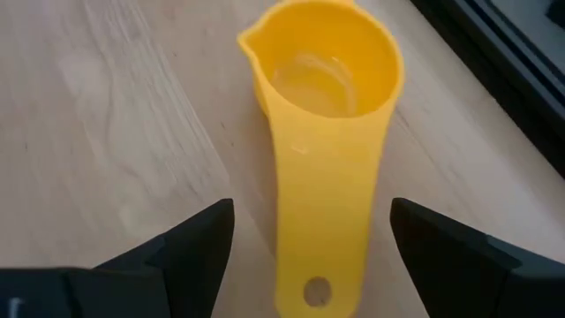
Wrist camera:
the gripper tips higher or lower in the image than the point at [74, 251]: higher
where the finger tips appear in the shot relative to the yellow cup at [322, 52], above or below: below
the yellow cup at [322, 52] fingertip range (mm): 79
